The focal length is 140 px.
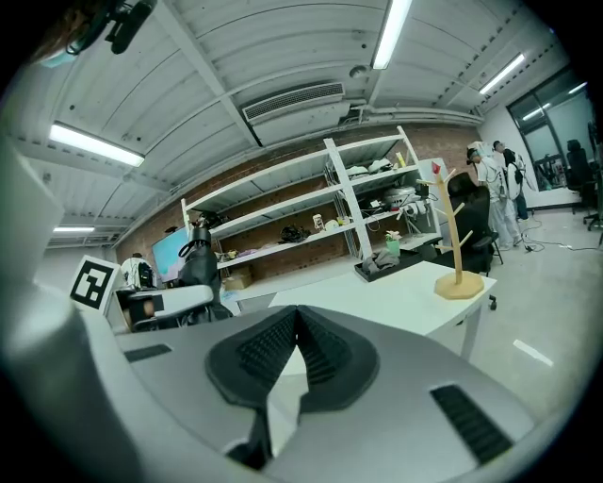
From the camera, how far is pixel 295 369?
0.26 metres

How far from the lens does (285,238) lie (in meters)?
1.47

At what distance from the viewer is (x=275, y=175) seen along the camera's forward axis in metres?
1.65

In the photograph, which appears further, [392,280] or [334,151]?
[334,151]

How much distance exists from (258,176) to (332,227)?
98.1cm

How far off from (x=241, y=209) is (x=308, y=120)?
1.67 metres

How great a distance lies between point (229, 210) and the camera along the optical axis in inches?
85.26

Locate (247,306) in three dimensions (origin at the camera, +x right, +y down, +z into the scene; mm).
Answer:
(-853, 1108, 2096)

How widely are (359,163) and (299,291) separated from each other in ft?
6.82

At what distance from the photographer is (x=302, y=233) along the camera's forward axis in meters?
1.46

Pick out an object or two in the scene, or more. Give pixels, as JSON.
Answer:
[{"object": "back wall", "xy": [310, 226]}]

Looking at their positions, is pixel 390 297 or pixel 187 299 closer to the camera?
pixel 187 299

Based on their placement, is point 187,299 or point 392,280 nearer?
point 187,299

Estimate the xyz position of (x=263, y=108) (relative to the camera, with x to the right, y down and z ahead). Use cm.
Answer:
(-44.0, -155.3, 132.9)

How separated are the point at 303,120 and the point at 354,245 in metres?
1.92

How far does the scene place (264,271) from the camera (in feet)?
7.11

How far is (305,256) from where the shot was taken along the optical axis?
2.12 metres

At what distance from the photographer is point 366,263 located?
68.5 centimetres
